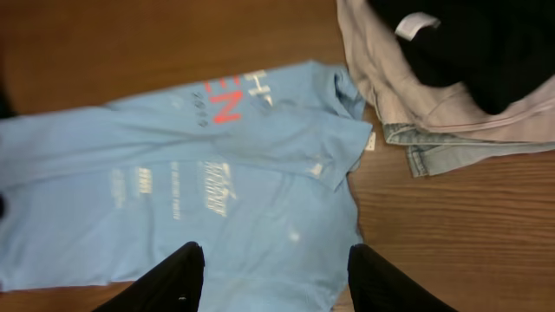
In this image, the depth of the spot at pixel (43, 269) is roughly 21 in.
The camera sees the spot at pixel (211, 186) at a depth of 18 in.
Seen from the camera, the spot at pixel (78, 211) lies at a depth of 20 in.
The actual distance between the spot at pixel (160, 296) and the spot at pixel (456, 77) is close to 13 in.
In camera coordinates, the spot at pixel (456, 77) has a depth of 11 in.
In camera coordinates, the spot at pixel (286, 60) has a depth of 17 in.
